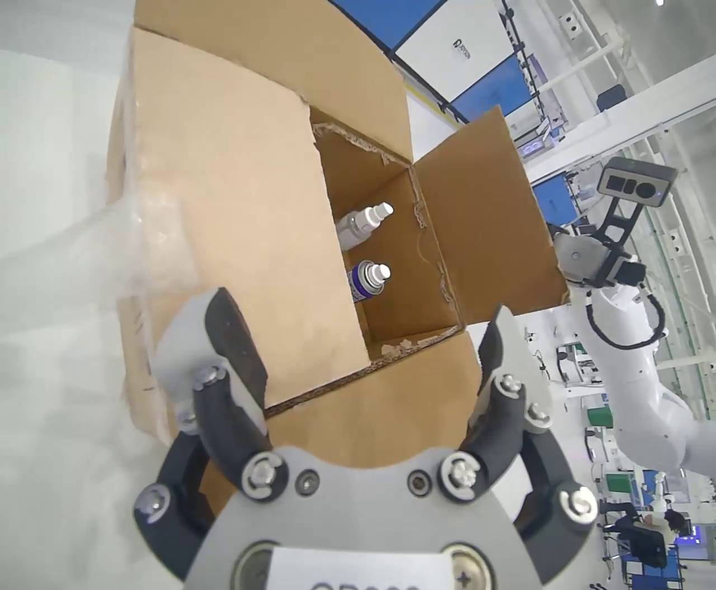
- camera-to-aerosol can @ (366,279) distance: 31 cm.
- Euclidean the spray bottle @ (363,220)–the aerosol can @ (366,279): 7 cm.
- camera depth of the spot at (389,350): 24 cm.
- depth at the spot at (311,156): 21 cm.
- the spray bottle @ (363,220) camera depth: 32 cm.
